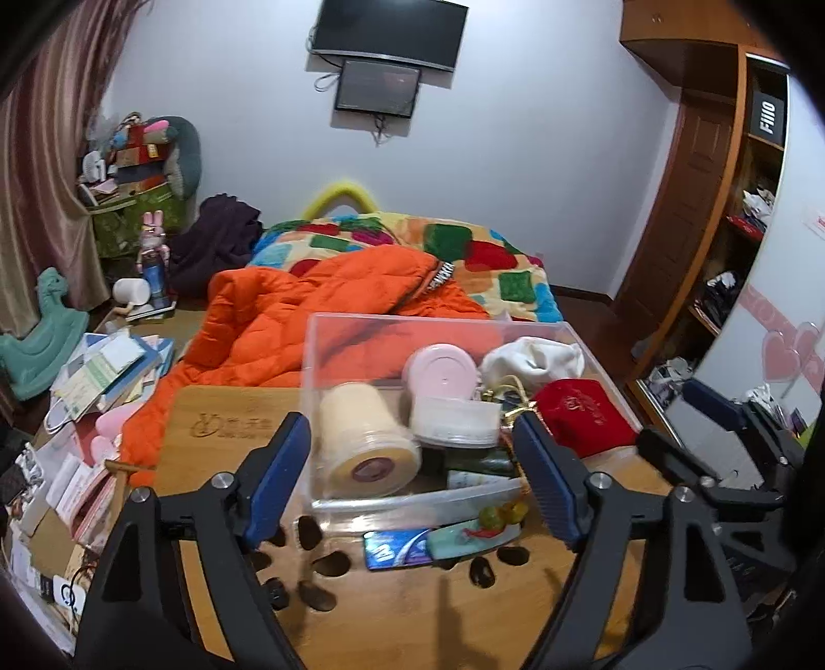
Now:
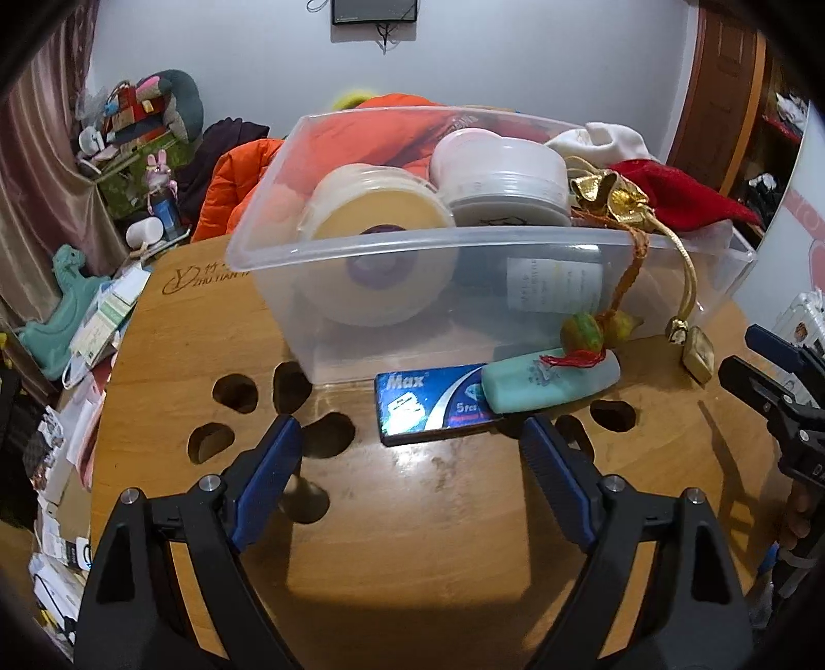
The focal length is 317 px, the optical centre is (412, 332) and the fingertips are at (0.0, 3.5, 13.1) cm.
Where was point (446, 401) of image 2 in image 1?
[406, 549]
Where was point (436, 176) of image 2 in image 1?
[410, 387]
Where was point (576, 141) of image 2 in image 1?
[521, 355]
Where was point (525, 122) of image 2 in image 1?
[484, 328]
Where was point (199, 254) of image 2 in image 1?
[221, 402]
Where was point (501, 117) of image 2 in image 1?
[465, 328]
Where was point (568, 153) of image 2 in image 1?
[510, 371]
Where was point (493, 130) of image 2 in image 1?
[457, 342]
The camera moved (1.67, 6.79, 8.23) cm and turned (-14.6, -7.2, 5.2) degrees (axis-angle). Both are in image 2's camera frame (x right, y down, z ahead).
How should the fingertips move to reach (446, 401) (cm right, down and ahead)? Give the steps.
Match in image 1: (406, 549)
Lens distortion: too large to triangulate
Depth ≈ 11.9 cm
Right of the camera = (x - centre x) × depth / focal length = (446 - 412) × 11.9 / 317 = 1.3 cm
Down from the camera = (y - centre y) × depth / focal length = (401 - 332) × 11.9 / 317 = 2.6 cm
Offset = (right, down, depth) - fingertips = (1.3, 2.6, 11.9) - (0.0, 3.5, 13.1) = (1.3, -0.9, -1.2) cm
Between the fingers? maybe
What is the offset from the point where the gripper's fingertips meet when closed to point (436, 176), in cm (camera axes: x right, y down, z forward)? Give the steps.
Match in image 1: (410, 387)
Lens distortion: too large to triangulate
Depth ≈ 15.3 cm
Right of the camera ≈ 1.3 cm
Down from the camera ≈ -8.3 cm
Offset = (right, down, depth) - fingertips = (1.3, -8.3, 15.3) - (0.0, 3.5, 13.1) = (1.3, -11.8, 2.2) cm
Between the fingers? no
